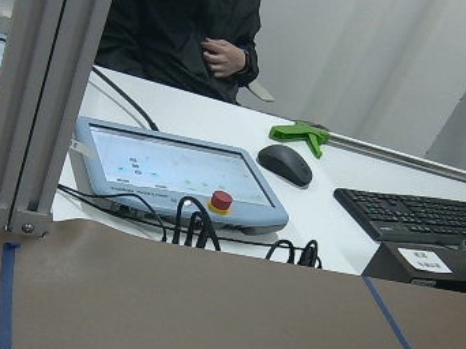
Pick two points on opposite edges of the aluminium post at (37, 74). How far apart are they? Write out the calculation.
Actual size ≈ 6.1 cm
Endpoints: (2, 65), (85, 87)
Size in pixels = √((85 − 2)² + (87 − 65)²) = 86 px
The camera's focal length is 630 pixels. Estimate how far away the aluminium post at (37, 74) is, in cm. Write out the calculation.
Depth = focal length × actual size / size in pixels = 630 × 6.1 / 86 = 44.7 cm
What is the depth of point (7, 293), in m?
0.491
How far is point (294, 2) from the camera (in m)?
2.485
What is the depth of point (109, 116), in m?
1.060
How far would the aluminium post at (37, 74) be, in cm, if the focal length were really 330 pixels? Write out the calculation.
Depth = focal length × actual size / size in pixels = 330 × 6.1 / 86 = 23.4 cm
